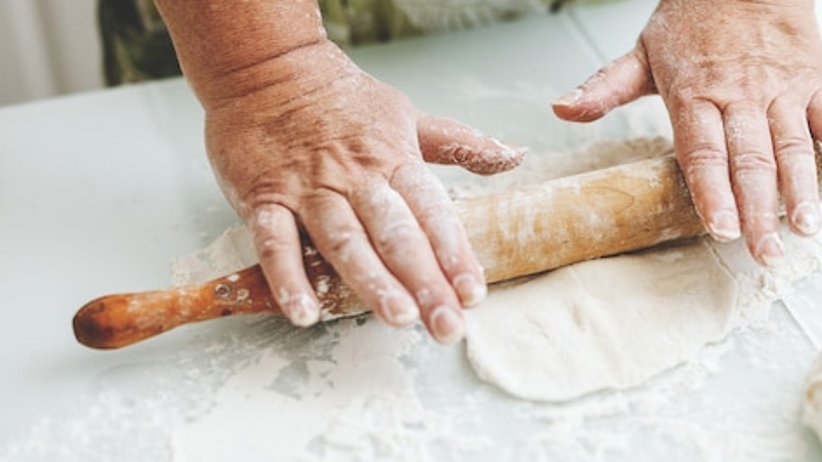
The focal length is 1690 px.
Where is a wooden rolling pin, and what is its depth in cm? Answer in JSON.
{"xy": [486, 225], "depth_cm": 78.9}
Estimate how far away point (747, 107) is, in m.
0.83
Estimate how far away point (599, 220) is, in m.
0.80
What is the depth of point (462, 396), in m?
0.76
